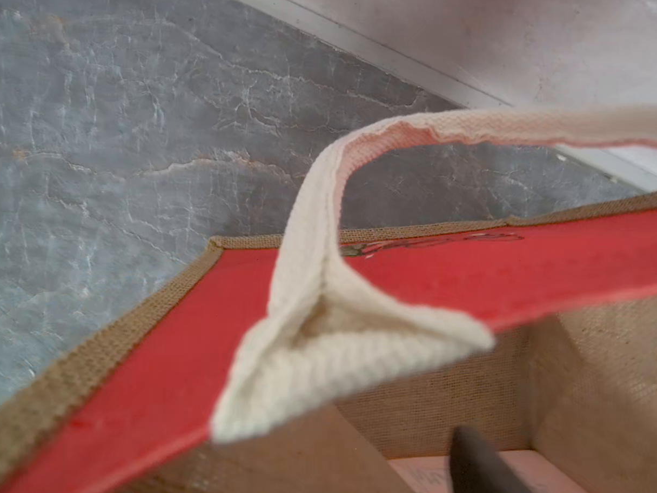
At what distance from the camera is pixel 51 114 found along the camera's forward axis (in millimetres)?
265

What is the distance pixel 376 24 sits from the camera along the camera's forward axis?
294 millimetres

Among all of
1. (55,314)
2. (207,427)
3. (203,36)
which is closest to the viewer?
(207,427)

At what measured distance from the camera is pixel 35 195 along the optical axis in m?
0.258

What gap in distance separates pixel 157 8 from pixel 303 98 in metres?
0.131

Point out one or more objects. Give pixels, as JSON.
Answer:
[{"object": "handle", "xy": [309, 366]}]

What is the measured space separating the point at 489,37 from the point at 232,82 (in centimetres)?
20.0

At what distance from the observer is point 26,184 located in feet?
0.845

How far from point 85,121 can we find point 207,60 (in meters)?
0.102

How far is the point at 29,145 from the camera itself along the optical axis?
26.0 centimetres

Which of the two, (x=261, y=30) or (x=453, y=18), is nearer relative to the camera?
(x=453, y=18)

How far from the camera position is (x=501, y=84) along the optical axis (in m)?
0.312

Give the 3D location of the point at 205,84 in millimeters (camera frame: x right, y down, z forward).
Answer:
(-97, -121, 286)

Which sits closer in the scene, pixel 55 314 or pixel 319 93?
pixel 55 314

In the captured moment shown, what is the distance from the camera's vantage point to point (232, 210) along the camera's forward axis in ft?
0.919

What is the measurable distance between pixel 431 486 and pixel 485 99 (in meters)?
0.290

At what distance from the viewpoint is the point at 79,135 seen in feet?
0.875

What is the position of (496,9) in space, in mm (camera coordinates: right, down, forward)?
(117, -155, 257)
